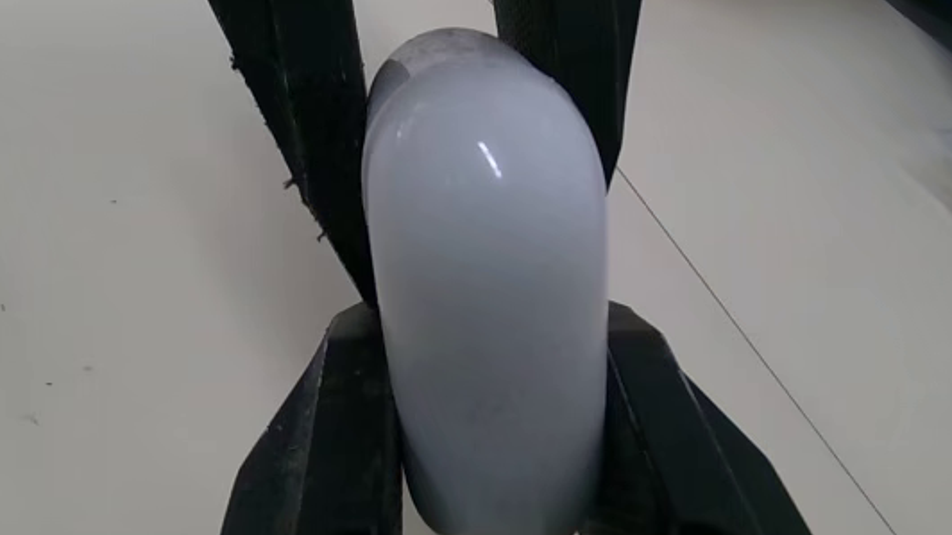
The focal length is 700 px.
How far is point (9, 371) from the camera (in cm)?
17.3
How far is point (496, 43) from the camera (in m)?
0.078
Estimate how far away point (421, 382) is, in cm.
6.4
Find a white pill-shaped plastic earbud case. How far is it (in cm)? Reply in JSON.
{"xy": [482, 172], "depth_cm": 5.9}
